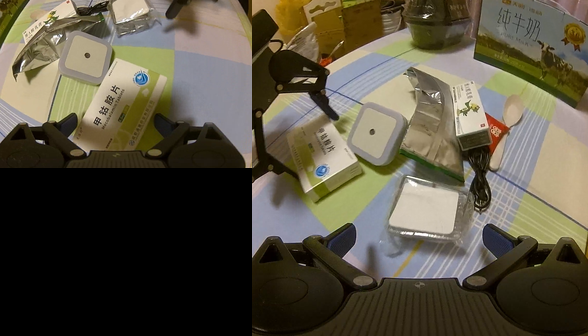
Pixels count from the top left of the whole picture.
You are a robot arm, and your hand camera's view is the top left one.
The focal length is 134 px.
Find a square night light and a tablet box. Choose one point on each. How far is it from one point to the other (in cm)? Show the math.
Square night light: pixel (86, 56), depth ≈ 16.0 cm
Tablet box: pixel (123, 106), depth ≈ 14.3 cm
Difference across the image ≈ 7.4 cm
Depth difference = 16.0 - 14.3 = 1.7 cm
Total distance = √(difference across the image² + depth difference²) = √(7.4² + 1.7²) = 7.6 cm
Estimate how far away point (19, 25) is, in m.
0.289
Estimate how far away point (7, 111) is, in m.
0.200
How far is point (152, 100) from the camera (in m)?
0.138
